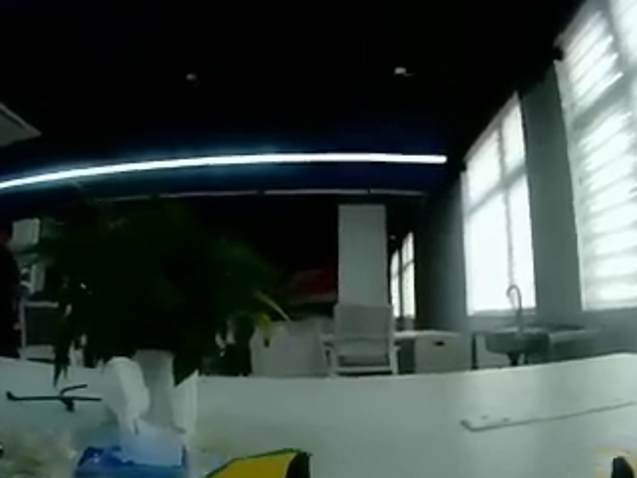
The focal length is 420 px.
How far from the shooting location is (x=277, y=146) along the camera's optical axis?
166.55 inches

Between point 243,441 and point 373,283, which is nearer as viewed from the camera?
point 243,441

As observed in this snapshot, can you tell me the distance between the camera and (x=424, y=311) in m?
5.431

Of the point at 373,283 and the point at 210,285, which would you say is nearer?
the point at 210,285

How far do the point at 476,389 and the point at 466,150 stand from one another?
3.848 m

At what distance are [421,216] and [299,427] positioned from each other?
529.7cm

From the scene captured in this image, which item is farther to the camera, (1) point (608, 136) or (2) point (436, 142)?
(2) point (436, 142)

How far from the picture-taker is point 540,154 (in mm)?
2558

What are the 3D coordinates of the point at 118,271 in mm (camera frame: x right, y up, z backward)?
(-225, -30, -428)

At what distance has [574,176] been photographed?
212.0cm

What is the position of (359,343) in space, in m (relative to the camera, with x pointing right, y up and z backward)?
(0.279, -0.745, -2.951)

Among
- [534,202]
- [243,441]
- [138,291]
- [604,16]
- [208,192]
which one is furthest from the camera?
[208,192]

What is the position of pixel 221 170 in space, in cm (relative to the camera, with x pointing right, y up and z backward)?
(-115.6, 79.3, -481.1)

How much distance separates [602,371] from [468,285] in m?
3.449

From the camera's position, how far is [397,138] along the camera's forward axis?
4.065 metres

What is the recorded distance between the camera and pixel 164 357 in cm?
47.1

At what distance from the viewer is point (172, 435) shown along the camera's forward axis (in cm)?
34.4

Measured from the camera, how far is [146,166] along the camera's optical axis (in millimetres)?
4299

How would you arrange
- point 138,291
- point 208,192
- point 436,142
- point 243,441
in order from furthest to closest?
point 208,192 → point 436,142 → point 243,441 → point 138,291

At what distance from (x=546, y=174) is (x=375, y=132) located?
6.155 feet

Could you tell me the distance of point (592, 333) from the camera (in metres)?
1.606

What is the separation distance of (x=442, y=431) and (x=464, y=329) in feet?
13.095

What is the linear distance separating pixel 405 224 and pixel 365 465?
5.622m
